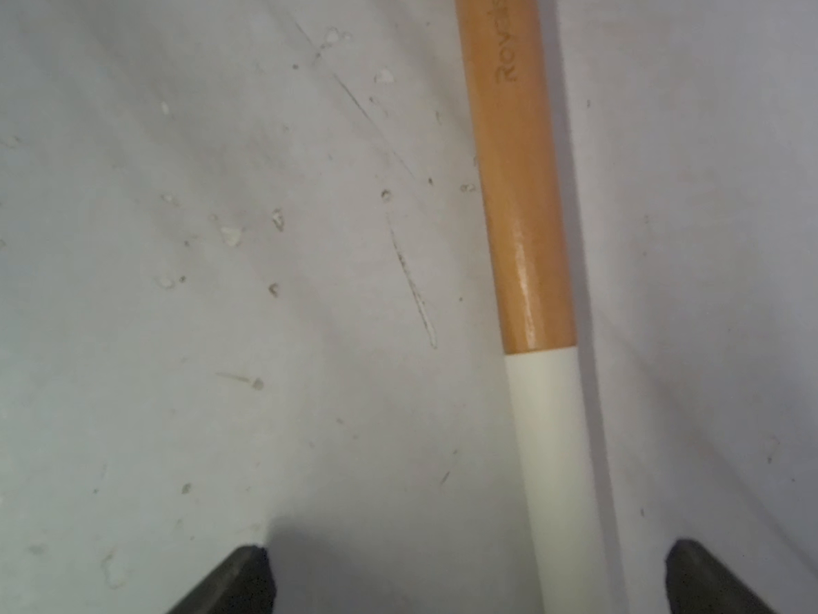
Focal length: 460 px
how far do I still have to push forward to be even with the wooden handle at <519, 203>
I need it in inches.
1.7 inches
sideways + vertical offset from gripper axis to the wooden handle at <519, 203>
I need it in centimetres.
1.2 centimetres right, 5.9 centimetres up
